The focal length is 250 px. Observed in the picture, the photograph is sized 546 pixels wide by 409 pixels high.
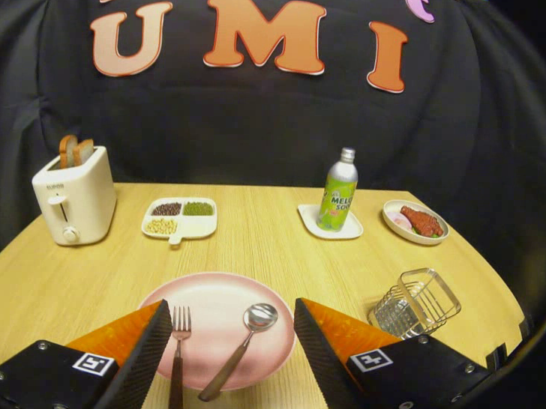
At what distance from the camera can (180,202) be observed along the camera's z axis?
0.534 metres

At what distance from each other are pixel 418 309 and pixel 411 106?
0.771 metres

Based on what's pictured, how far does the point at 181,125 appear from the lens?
660mm

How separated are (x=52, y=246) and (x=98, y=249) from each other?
0.110m

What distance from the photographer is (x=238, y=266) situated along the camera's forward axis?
38.9 centimetres

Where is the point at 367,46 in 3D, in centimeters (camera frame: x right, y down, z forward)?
(32.6, -55.5, 56.6)

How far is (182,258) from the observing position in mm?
386

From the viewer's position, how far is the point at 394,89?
25.74 inches

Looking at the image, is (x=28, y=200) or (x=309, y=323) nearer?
(x=309, y=323)

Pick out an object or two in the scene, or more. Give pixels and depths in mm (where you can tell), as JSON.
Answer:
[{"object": "spoon", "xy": [241, 347], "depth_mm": 244}, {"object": "toaster", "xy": [75, 204], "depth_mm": 310}, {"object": "green bottle", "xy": [339, 192], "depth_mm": 459}, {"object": "wire cutlery holder", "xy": [417, 302]}, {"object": "fork", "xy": [178, 362], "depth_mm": 198}, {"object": "divided snack tray", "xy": [181, 218], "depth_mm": 473}]

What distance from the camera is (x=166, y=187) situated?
0.630 meters

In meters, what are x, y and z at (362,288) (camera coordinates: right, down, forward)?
(0.152, 0.156, 0.364)

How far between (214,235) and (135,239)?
0.505 ft

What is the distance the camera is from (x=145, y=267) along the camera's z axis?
1.142 feet

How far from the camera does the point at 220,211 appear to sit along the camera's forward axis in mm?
545

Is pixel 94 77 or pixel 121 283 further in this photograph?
pixel 94 77

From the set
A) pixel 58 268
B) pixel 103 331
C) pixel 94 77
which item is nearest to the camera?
pixel 103 331

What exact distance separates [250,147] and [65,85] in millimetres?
712
